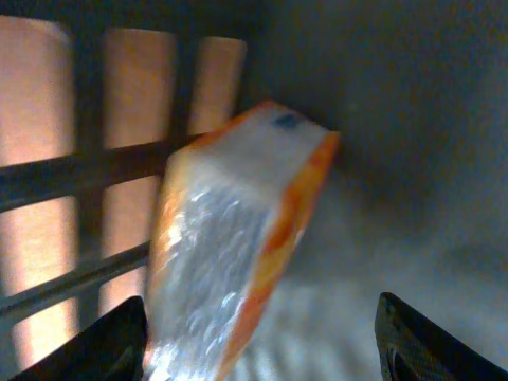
planar gripper move to the packet at pixel (231, 238): 0.2in left; 1.2in up.
